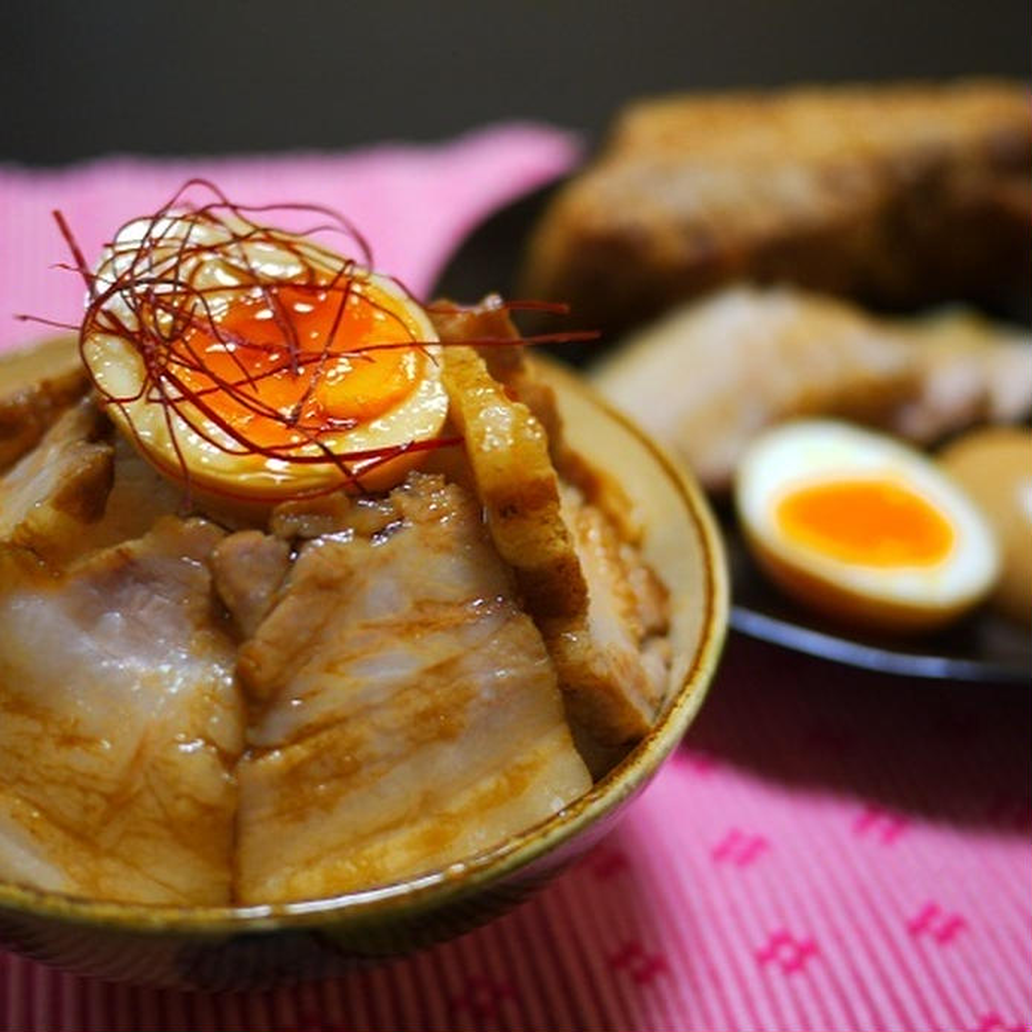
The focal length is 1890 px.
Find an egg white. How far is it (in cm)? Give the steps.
Location: (223, 290)
Endpoints: (98, 284), (414, 457)
Span in the image = sqrt((414 - 98)**2 + (457 - 284)**2) = 360 px
Real span ~ 5.2 cm
Distance = focal length * real span / span in the image = 1890 * 5.2 / 360 = 27.3 cm
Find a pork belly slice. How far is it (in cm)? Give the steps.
Location: (394, 705)
Endpoints: (335, 892), (463, 491)
Span in the image = sqrt((463 - 335)**2 + (892 - 491)**2) = 421 px
Real span ~ 5.8 cm
Distance = focal length * real span / span in the image = 1890 * 5.8 / 421 = 26.0 cm
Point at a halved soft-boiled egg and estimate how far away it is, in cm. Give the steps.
Location: (259, 360)
Endpoints: (92, 295), (440, 429)
Span in the image = sqrt((440 - 92)**2 + (429 - 295)**2) = 373 px
Real span ~ 5.5 cm
Distance = focal length * real span / span in the image = 1890 * 5.5 / 373 = 27.9 cm
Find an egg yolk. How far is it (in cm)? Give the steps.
Location: (301, 362)
Endpoints: (179, 376), (420, 350)
Span in the image = sqrt((420 - 179)**2 + (376 - 350)**2) = 242 px
Real span ~ 3.6 cm
Distance = focal length * real span / span in the image = 1890 * 3.6 / 242 = 28.1 cm
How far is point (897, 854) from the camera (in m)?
0.330
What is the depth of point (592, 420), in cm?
33.5
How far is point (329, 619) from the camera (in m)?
0.262
